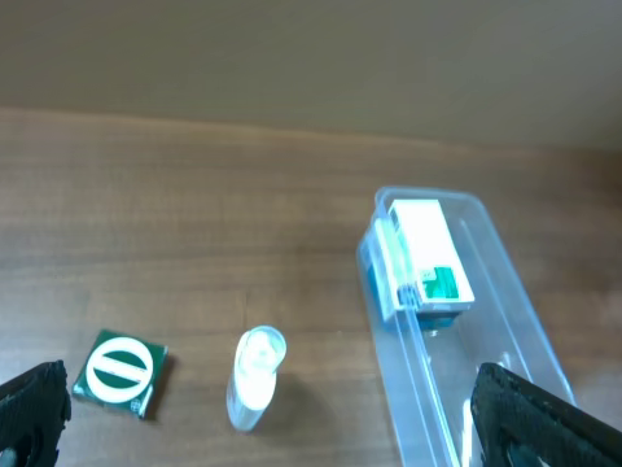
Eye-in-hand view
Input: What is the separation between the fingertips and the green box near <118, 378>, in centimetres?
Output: The green box near <118, 378> is located 31.8 cm from the end effector's fingertips.
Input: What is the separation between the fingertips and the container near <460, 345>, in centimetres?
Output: The container near <460, 345> is located 44.4 cm from the end effector's fingertips.
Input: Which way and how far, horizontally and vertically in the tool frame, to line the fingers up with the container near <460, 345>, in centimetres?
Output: To line the gripper up with the container near <460, 345> in its own frame, it should move 21.2 cm to the right and 24.9 cm down.
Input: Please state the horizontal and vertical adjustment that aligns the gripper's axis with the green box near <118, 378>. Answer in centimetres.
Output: Aligning the claw with the green box near <118, 378> in the end effector's frame takes 13.5 cm to the left and 20.2 cm down.
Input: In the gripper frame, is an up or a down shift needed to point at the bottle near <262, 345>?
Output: For pointing at the bottle near <262, 345>, the required vertical shift in the end effector's frame is down.
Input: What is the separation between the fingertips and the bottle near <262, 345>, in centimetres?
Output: The bottle near <262, 345> is located 20.2 cm from the end effector's fingertips.
